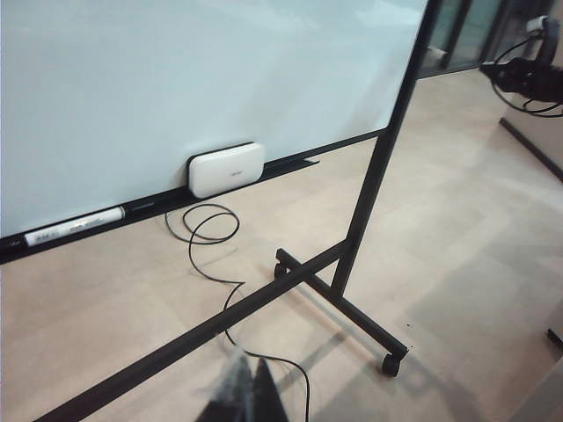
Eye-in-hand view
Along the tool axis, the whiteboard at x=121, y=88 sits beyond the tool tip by 37.7 centimeters.
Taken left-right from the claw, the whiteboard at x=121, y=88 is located 17.5 centimeters to the left.
